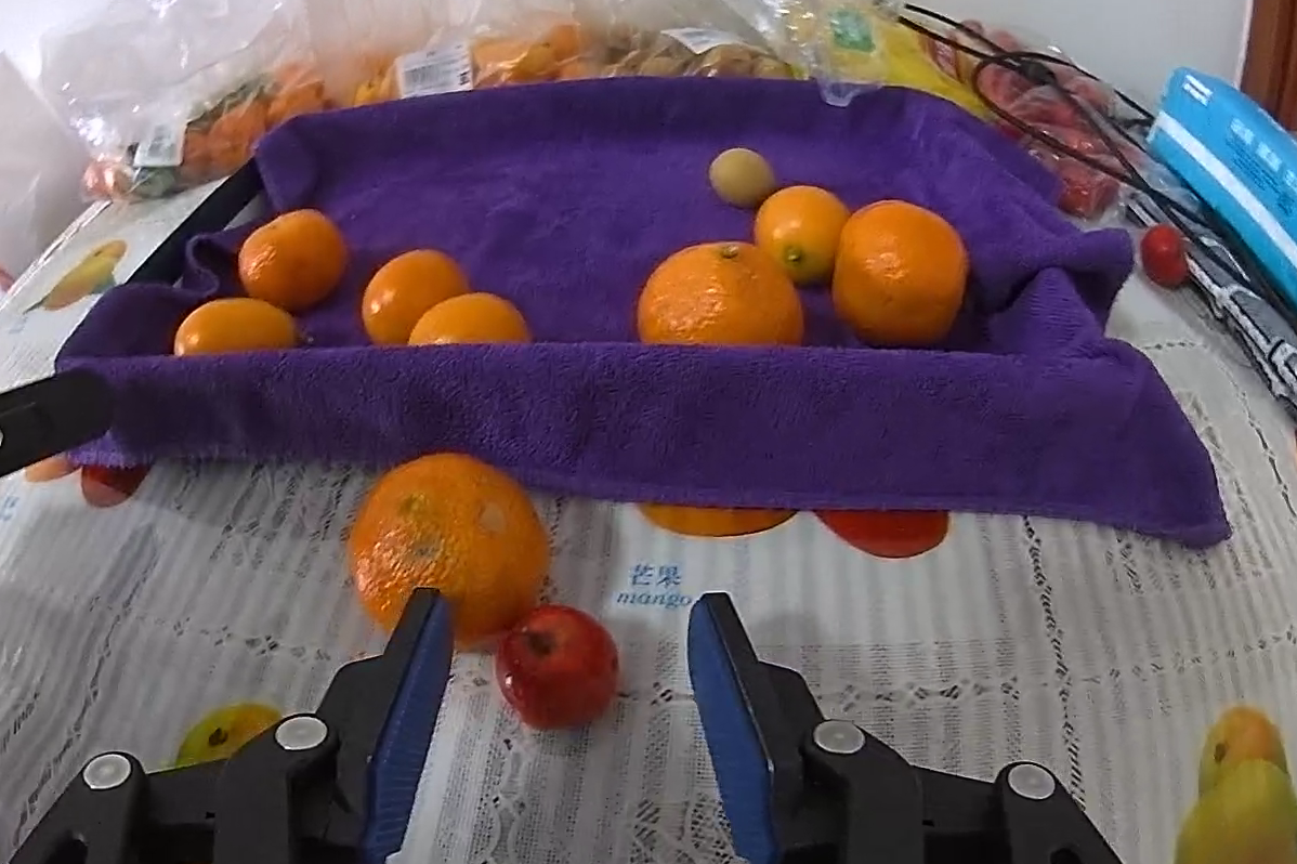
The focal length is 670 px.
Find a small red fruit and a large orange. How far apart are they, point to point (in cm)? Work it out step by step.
Small red fruit: at (559, 667), depth ~ 11.8 cm
Large orange: at (450, 542), depth ~ 12.5 cm
Gap in the image plane ~ 3.0 cm
Depth gap = 12.5 - 11.8 = 0.7 cm
Straight-line distance = sqrt(gap in the image plane**2 + depth gap**2) = sqrt(3.0**2 + 0.7**2) = 3.1 cm
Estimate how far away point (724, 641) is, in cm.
9.7
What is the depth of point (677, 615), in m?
0.14
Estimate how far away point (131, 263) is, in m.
0.30
